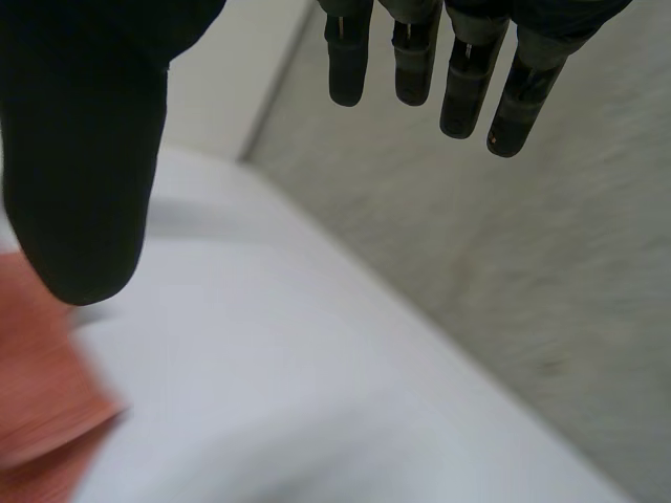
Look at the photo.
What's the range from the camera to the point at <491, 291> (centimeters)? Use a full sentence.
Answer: The distance between the lens and the point at <491, 291> is 64.0 centimeters.
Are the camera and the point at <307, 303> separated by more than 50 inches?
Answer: No
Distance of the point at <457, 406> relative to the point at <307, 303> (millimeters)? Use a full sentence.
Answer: The 3D distance between the point at <307, 303> and the point at <457, 406> comes to 227 millimeters.
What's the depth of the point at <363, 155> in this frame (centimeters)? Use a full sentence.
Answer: Measured from the camera, the point at <363, 155> is 79.8 centimeters away.
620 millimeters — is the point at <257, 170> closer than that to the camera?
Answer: No
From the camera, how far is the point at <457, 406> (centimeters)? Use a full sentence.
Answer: The depth of the point at <457, 406> is 50.8 centimeters.
